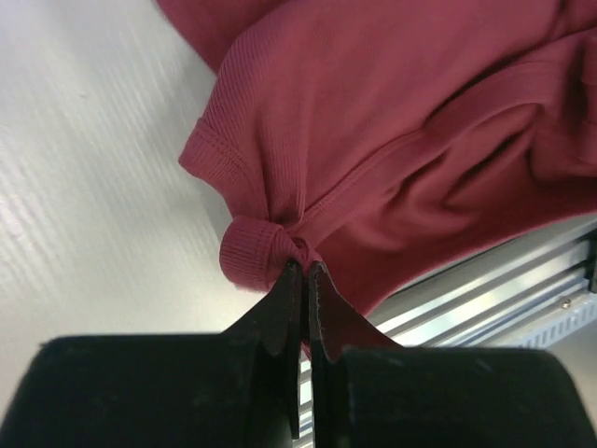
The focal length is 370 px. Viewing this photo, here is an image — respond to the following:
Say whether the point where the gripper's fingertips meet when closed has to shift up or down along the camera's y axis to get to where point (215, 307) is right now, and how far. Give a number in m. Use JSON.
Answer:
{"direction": "down", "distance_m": 0.029}

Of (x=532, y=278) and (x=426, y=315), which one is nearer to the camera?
(x=426, y=315)

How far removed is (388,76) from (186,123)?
0.321ft

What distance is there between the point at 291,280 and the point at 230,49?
94 mm

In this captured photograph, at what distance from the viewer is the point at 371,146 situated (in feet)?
0.600

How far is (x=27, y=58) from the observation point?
13.9 centimetres

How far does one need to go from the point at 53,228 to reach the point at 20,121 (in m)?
0.047

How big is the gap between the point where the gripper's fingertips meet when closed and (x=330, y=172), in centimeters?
5.6

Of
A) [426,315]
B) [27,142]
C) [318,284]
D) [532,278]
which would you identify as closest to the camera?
[318,284]

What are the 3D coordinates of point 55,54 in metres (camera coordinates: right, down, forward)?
(-0.097, -0.067, 0.141)

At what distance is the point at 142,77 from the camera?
0.507 ft

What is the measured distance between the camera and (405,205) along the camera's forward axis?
0.704ft

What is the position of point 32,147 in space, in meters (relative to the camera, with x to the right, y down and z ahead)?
(-0.113, -0.032, 0.150)

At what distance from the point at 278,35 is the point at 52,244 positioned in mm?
137

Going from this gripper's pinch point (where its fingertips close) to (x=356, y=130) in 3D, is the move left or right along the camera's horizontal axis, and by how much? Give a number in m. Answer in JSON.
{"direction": "right", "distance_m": 0.025}

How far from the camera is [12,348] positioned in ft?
0.583

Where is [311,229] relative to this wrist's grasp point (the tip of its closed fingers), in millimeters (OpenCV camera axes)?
(3, -17, 41)

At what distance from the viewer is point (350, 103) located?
0.562 ft

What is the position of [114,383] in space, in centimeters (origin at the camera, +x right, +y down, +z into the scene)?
(-1.6, 1.4, 3.1)

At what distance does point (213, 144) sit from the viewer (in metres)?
0.146

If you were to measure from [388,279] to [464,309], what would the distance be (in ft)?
0.377

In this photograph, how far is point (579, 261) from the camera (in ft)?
1.100

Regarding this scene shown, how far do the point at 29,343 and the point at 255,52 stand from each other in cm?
17.7

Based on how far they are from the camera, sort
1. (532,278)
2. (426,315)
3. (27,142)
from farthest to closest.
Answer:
(532,278) > (426,315) > (27,142)

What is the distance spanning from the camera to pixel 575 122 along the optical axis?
20.3 centimetres

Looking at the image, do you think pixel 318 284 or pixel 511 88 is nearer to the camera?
pixel 318 284

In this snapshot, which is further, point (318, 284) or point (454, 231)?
point (454, 231)
